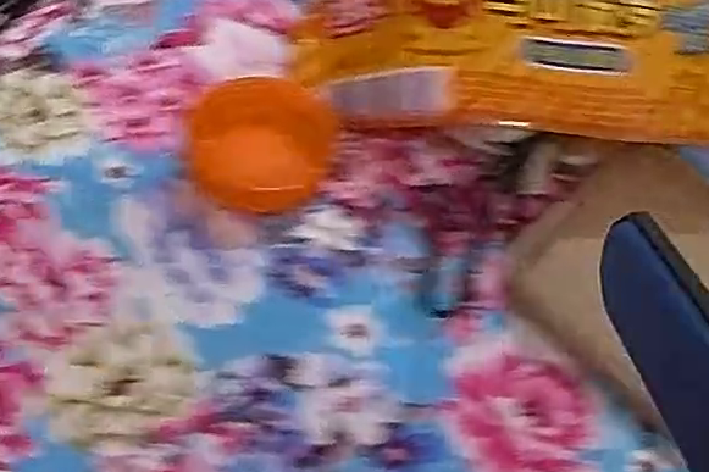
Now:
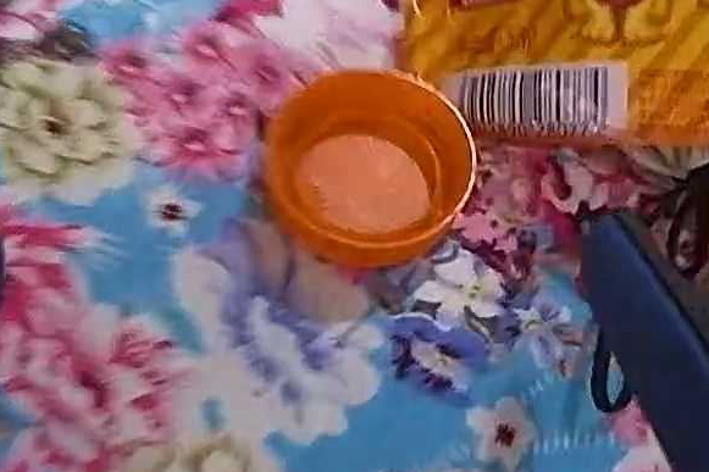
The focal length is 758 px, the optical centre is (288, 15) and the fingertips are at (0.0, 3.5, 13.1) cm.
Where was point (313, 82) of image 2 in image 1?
[221, 86]
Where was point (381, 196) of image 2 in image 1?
[269, 165]
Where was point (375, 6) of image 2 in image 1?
[275, 40]
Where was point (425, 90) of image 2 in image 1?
[304, 93]
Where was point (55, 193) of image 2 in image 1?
[34, 158]
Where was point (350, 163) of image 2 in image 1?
[248, 143]
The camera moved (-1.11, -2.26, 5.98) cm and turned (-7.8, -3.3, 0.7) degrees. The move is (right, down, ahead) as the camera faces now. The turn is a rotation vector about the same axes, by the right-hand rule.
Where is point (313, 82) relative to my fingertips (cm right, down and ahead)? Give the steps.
In image 1: (221, 86)
Lens distortion: small
Corrected for the turn = (221, 86) rotated by (7.8, 3.3, -0.7) degrees = (265, -17)
Disparity in y = -17 - 82 = -99 px
Pixels from centre = -17 - 15 = -32 px
Depth = (focal length × move down - pixels from centre × move ahead) / disparity = (758 × (-2.26) - (-32) × 5.98) / (-99) = (-1713.08 - (-191.36)) / (-99) = -1521.72 / (-99) = 15.4 cm
Right of the camera = (x - centre x) × depth / focal length = (313 - 288) × 15.4 / 758 = 0.5 cm
Down from the camera = (y - centre y) × depth / focal length = (82 - 15) × 15.4 / 758 = 1.4 cm
From the fingertips = (right, down, depth) - fingertips = (0.5, 1.4, 15.4) - (0.0, 3.5, 13.1) = (0.5, -2.1, 2.3) cm
Would closing now pinch that exact spot? no
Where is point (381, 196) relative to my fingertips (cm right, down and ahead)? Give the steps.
In image 1: (269, 165)
Lens distortion: small
Corrected for the turn = (269, 165) rotated by (7.8, 3.3, -0.7) degrees = (314, 60)
Disparity in y = 60 - 196 = -136 px
Pixels from centre = 60 - 15 = 45 px
Depth = (focal length × move down - pixels from centre × move ahead) / disparity = (758 × (-2.26) - 45 × 5.98) / (-136) = (-1713.08 - 269.1) / (-136) = -1982.18 / (-136) = 14.6 cm
Right of the camera = (x - centre x) × depth / focal length = (381 - 288) × 14.6 / 758 = 1.8 cm
Down from the camera = (y - centre y) × depth / focal length = (196 - 15) × 14.6 / 758 = 3.5 cm
From the fingertips = (right, down, depth) - fingertips = (1.8, 3.5, 14.6) - (0.0, 3.5, 13.1) = (1.8, 0.0, 1.5) cm
Would closing now pinch that exact spot? maybe
